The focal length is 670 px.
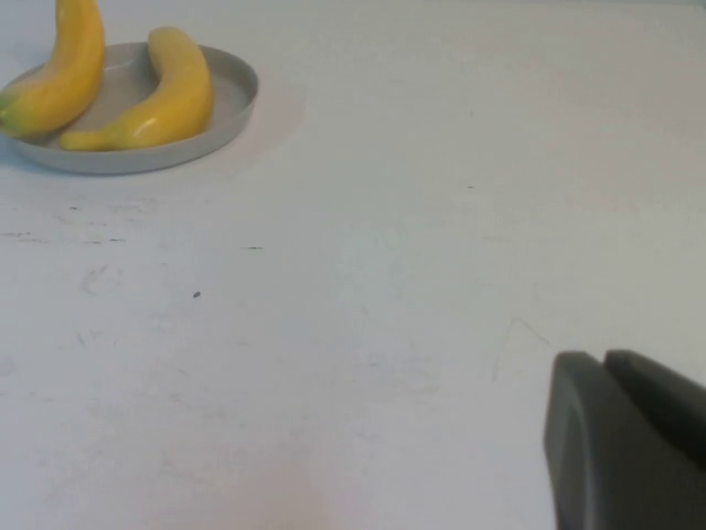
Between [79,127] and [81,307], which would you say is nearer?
[81,307]

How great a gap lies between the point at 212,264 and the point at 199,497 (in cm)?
14.5

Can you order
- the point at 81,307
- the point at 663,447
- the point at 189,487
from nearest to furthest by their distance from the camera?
the point at 663,447
the point at 189,487
the point at 81,307

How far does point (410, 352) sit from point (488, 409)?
4.6 cm

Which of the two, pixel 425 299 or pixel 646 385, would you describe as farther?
pixel 425 299

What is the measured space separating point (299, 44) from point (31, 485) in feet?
1.524

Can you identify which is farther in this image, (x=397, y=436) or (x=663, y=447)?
(x=397, y=436)

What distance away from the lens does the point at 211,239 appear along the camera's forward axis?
0.392 m

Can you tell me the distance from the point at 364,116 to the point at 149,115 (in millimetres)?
160

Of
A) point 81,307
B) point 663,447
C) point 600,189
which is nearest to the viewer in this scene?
point 663,447

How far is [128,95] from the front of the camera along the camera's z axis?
525mm

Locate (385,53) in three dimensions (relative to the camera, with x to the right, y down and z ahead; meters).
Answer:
(0.031, -0.203, 0.603)

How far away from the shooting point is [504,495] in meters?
0.267

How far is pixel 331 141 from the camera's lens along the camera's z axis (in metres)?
0.480

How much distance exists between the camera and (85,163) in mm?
439

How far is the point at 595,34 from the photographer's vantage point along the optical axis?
0.640 metres

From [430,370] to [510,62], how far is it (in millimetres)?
372

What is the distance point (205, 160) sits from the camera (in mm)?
459

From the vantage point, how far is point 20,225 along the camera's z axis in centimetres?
39.9

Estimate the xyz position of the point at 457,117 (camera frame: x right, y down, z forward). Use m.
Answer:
(0.081, -0.123, 0.510)

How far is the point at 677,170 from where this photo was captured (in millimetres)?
455

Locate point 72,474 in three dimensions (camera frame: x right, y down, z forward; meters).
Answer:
(-0.112, 0.078, 0.272)

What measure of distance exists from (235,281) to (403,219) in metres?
0.112
